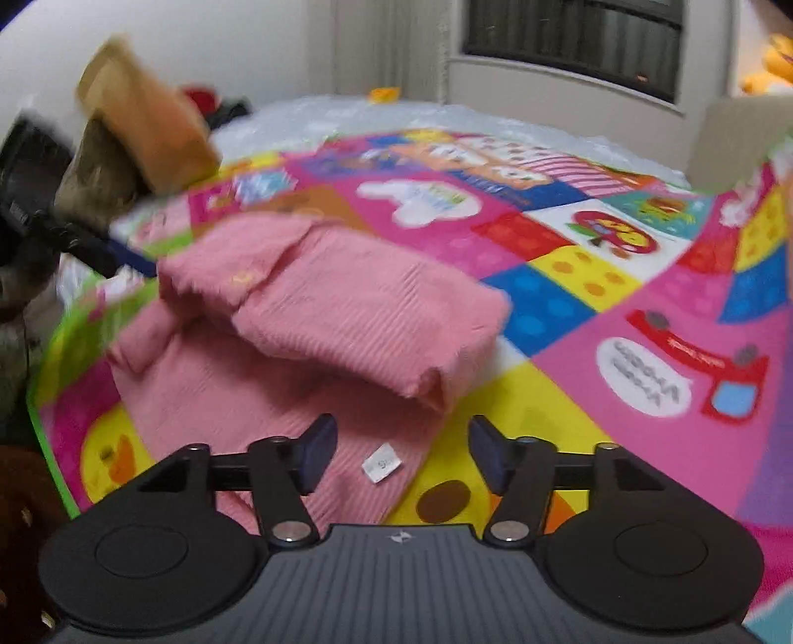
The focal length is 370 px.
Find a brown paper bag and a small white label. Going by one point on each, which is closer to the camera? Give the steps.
Brown paper bag: pixel (144, 123), depth ≈ 41.6 cm
Small white label: pixel (380, 463), depth ≈ 18.8 cm
Compare the depths: 18.8 < 41.6
Answer: small white label
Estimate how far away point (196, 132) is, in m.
0.498
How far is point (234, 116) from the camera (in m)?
1.222
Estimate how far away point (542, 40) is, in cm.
160.9
